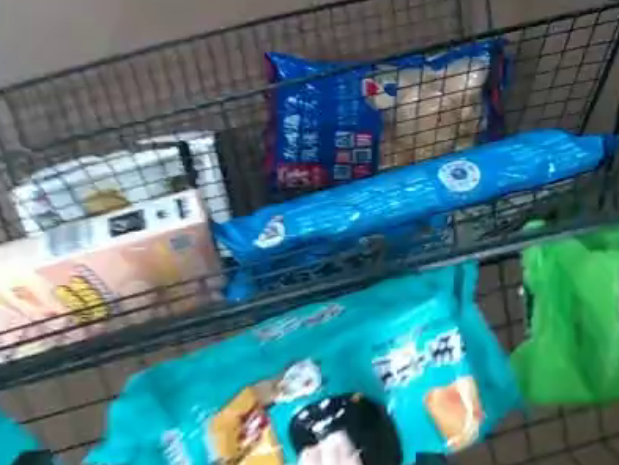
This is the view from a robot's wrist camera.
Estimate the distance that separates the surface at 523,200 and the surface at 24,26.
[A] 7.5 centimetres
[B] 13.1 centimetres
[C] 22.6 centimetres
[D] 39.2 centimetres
[D]

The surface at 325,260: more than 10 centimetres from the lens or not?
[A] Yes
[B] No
[A]

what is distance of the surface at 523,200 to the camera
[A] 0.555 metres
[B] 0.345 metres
[B]

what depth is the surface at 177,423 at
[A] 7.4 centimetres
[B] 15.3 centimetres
[B]

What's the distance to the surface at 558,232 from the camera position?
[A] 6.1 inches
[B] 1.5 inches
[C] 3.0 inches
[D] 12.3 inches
[A]

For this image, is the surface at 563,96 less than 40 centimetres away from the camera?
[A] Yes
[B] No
[B]

